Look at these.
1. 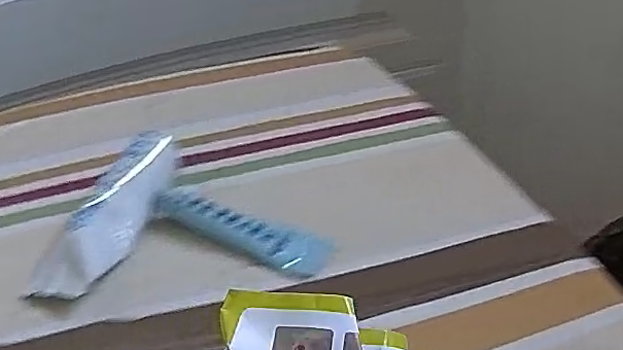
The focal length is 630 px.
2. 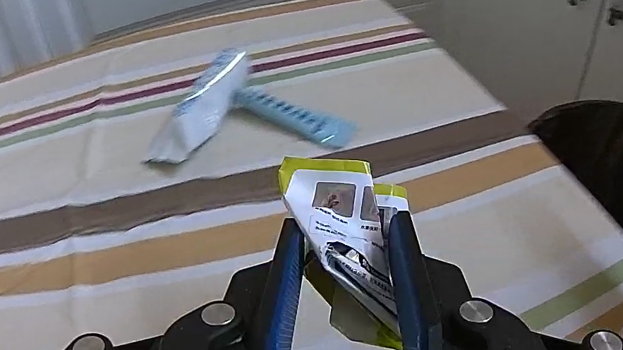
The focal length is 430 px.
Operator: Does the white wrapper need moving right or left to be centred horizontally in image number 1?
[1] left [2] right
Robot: [2] right
